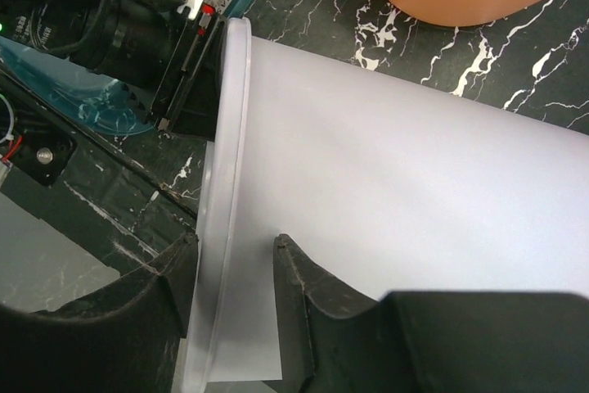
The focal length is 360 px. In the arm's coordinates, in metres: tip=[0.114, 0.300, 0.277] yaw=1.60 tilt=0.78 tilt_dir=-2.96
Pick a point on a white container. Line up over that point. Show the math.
White container: pixel (428, 190)
Spot straight below the gripper: (233, 242)
Offset right in the picture ≈ 0.090 m
Offset up in the picture ≈ 0.019 m
Picture right, in the arm's axes = (cos(yaw), sin(yaw)) = (cos(1.60), sin(1.60)) = (-0.029, 1.000)
Picture up, in the arm's axes = (-sin(yaw), cos(yaw)) = (-1.000, -0.029)
Move = offset right · picture right + offset up · picture up = 0.090 · (-0.029, 1.000) + 0.019 · (-1.000, -0.029) = (-0.022, 0.089) m
Goal = tip + move = (0.114, 0.300) + (-0.022, 0.089) = (0.092, 0.389) m
Length of the move = √((-0.022)² + 0.089²) = 0.092 m
Lined up to begin with (within 0.02 m)? 0.092 ≥ 0.02, so no
